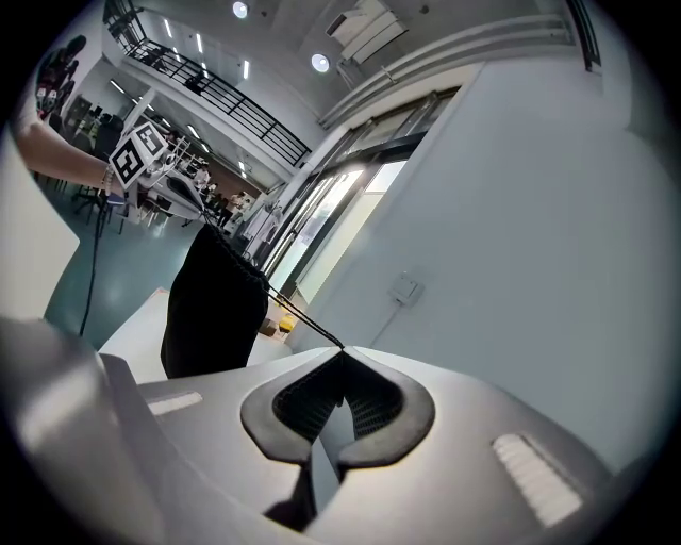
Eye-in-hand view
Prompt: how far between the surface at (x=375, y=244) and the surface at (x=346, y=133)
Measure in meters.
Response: Around 5.433 m, point to point.

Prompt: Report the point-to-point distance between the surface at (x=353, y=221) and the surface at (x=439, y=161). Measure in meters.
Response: That's roughly 1.020 m.

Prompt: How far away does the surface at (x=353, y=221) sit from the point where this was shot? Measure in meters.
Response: I'd estimate 1.582 m.

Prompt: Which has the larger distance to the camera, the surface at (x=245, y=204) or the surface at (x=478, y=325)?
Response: Looks like the surface at (x=245, y=204).

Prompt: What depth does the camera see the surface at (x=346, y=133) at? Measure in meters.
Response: Depth: 4.199 m.

